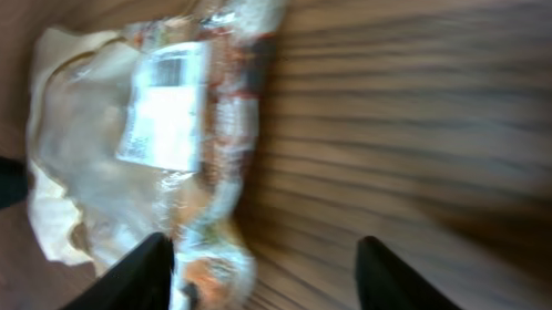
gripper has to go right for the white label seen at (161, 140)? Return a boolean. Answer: false
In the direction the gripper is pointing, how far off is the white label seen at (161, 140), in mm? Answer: approx. 53 mm
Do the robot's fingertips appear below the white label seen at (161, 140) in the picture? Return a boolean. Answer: true
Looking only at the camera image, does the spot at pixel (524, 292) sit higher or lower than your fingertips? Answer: lower
